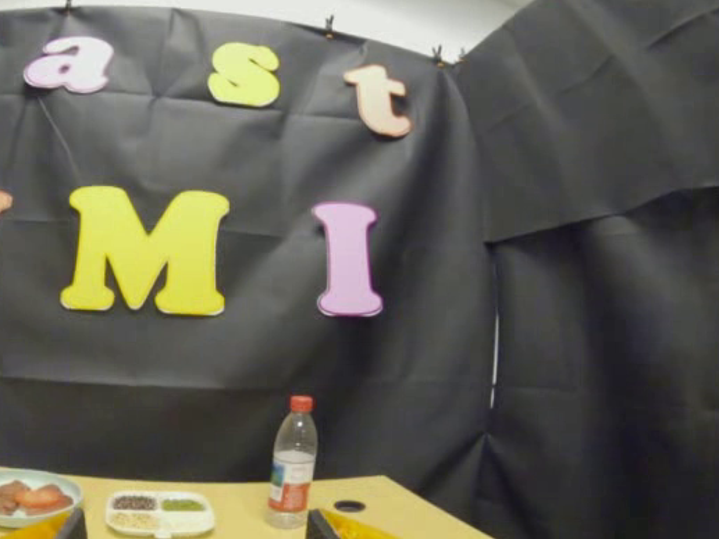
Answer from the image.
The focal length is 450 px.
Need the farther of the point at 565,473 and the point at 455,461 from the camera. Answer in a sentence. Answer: Of the point at 565,473 and the point at 455,461, the more distant from the viewpoint is the point at 455,461.
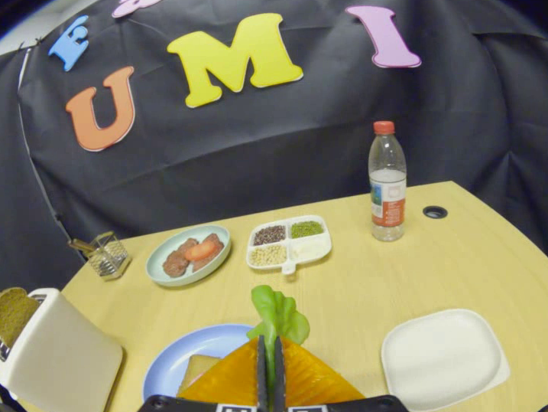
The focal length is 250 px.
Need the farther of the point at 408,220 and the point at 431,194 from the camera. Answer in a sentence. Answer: Of the point at 408,220 and the point at 431,194, the more distant from the viewpoint is the point at 431,194.
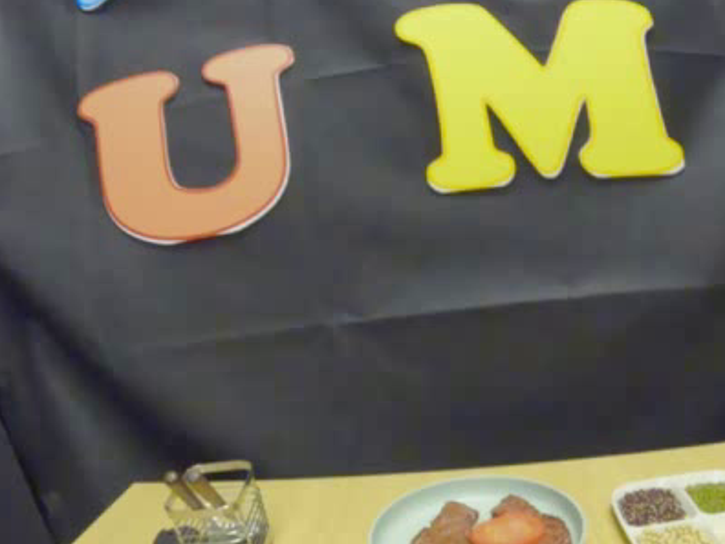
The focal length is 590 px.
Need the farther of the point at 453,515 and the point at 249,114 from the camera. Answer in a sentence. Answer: Of the point at 453,515 and the point at 249,114, the more distant from the viewpoint is the point at 249,114.
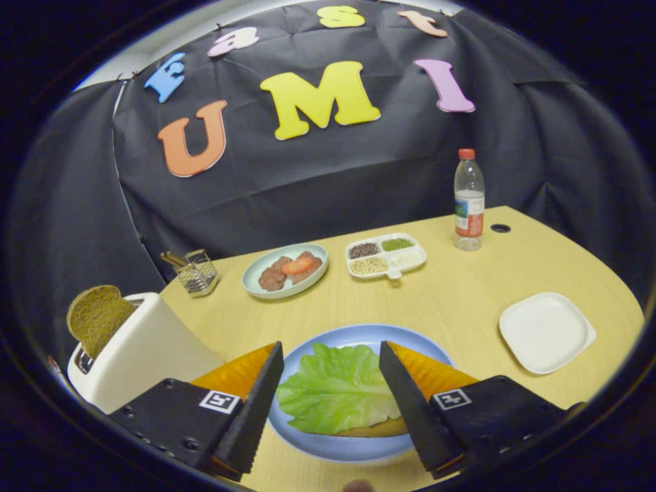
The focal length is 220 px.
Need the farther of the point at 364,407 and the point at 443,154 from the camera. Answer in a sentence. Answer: Of the point at 364,407 and the point at 443,154, the more distant from the viewpoint is the point at 443,154.
